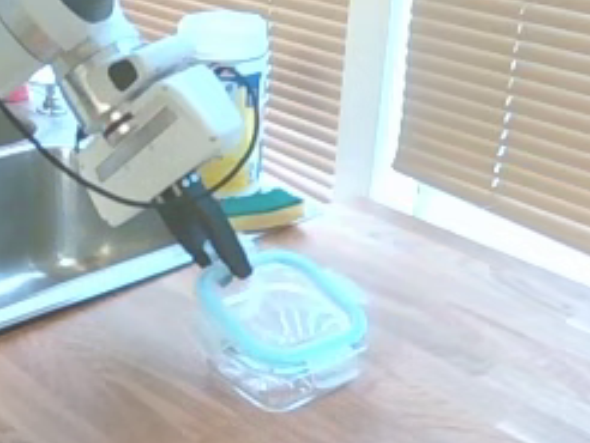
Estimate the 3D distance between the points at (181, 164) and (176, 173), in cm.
1.4
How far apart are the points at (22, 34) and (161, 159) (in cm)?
16.3
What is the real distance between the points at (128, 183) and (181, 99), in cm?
12.5
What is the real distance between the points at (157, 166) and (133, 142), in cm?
3.4
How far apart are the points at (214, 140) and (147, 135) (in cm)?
8.2
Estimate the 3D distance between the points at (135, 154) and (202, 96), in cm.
11.0
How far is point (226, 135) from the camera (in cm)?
75.8
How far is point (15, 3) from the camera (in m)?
0.71
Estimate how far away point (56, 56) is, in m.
0.75
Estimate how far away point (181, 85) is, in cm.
75.2
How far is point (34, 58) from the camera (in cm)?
74.0
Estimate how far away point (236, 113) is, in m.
0.76
